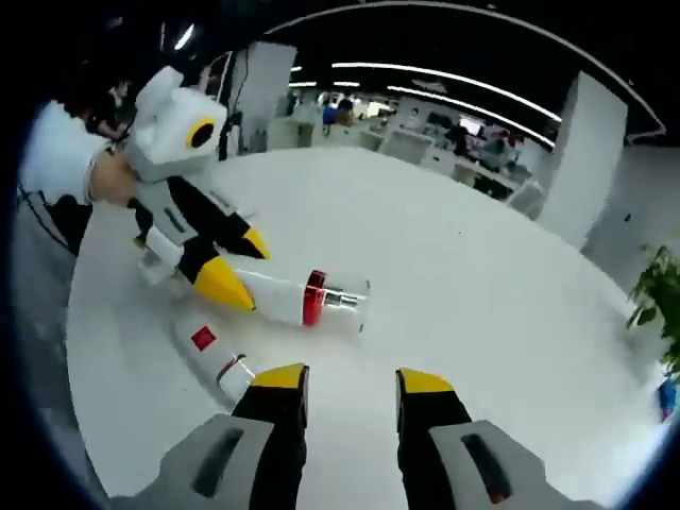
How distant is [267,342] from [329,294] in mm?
65

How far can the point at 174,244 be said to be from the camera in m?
0.115

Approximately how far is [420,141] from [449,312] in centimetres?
182.1

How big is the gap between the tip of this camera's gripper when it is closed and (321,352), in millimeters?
54

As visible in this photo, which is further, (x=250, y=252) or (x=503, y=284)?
(x=503, y=284)

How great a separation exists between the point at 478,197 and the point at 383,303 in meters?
0.739

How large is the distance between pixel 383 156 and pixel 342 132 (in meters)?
1.889

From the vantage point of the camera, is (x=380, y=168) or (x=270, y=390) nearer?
(x=270, y=390)

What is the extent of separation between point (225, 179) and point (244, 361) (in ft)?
1.546

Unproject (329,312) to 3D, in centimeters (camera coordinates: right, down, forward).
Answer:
(-2.2, 4.3, 19.9)

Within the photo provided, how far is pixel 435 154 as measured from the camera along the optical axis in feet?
6.683

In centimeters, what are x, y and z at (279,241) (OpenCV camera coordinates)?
(-9.5, -3.1, 27.6)

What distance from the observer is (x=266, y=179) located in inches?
18.36

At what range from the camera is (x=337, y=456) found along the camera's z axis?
102 millimetres

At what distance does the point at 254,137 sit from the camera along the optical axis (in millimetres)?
3561

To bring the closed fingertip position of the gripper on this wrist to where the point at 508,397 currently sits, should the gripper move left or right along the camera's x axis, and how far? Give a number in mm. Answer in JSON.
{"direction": "right", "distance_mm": 128}

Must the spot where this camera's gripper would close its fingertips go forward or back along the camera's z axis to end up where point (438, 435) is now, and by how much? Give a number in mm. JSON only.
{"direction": "back", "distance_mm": 76}

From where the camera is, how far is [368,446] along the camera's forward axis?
109 mm

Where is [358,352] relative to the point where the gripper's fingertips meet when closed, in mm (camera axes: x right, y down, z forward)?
(-7, 14, 43)

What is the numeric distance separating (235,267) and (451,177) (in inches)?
95.65

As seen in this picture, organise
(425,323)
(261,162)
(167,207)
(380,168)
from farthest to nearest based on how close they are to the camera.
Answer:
1. (380,168)
2. (261,162)
3. (425,323)
4. (167,207)

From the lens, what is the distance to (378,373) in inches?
6.20

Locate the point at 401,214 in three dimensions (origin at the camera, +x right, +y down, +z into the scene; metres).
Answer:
(0.090, -0.098, 0.412)

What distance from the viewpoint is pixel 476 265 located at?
1.025 feet

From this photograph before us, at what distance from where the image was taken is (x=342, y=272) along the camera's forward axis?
0.247 m

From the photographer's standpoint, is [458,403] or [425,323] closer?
[458,403]

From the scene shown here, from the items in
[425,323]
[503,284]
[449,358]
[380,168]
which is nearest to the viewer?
[449,358]
